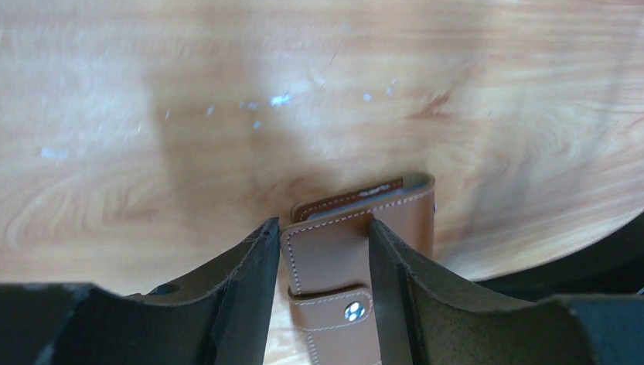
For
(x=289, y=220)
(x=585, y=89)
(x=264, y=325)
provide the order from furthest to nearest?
(x=585, y=89) → (x=289, y=220) → (x=264, y=325)

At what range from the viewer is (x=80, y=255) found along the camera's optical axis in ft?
0.42

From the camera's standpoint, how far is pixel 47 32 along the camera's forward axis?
0.327 ft

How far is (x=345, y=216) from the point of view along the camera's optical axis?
0.15 metres

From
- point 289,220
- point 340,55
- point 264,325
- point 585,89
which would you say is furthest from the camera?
point 585,89

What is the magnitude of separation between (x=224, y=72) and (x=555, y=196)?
8.75 inches

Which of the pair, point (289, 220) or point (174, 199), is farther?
point (289, 220)

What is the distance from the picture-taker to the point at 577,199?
0.23m

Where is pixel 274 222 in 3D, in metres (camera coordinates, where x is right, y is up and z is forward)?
(-0.020, -0.016, 0.137)

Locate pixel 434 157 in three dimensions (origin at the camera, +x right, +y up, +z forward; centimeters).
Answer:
(5.7, 1.3, 17.0)

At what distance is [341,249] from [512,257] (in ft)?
0.49

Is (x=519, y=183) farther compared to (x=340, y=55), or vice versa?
(x=519, y=183)

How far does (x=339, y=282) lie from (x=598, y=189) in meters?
0.21

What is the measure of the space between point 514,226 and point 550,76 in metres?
0.10

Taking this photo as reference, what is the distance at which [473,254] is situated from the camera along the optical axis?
0.21 metres

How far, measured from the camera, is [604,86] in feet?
0.64

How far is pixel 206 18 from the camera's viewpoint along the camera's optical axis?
4.43 inches

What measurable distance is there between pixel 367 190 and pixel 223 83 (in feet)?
0.26

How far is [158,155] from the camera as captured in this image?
12.4 centimetres

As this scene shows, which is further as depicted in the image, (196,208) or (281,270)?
(281,270)

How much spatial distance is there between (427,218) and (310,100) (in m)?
0.08

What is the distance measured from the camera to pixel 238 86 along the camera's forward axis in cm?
12.4

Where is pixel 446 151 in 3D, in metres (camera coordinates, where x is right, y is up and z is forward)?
(0.064, 0.016, 0.172)
